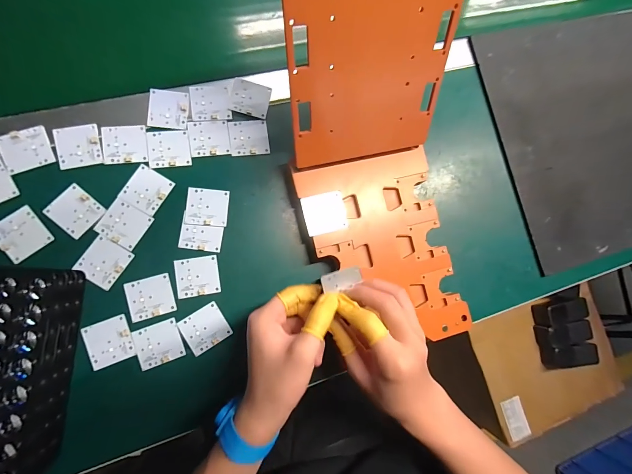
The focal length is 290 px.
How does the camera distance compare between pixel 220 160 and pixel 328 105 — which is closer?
pixel 328 105

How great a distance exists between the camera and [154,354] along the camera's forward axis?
1.073 ft

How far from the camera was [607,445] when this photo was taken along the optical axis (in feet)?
3.832

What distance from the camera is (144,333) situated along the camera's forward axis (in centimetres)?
32.8

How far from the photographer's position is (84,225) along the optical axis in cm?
32.8

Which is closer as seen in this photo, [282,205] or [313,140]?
[313,140]

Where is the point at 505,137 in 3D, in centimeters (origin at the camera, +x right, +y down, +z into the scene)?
(27.2, -14.3, 42.2)

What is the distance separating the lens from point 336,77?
0.272 m

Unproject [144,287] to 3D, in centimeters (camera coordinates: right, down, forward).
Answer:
(-19.5, 5.8, 33.5)

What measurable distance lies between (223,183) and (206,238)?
0.070 metres

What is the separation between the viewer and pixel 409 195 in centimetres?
36.2

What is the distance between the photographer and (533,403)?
0.785m

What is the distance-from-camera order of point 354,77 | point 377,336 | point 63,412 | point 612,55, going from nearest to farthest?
point 377,336, point 354,77, point 63,412, point 612,55

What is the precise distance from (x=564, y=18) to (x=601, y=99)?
0.141 meters

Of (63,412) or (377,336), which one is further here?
(63,412)

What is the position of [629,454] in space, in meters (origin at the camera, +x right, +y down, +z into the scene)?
(1.176, 0.817, 1.103)

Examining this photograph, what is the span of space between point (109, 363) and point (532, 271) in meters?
0.547

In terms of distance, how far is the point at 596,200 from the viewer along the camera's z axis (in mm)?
445

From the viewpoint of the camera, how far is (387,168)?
0.358 m

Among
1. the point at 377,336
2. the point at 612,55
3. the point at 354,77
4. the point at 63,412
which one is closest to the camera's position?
the point at 377,336

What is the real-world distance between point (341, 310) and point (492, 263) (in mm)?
277

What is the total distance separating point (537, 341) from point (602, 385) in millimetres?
225

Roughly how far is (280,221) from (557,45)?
50.8 centimetres
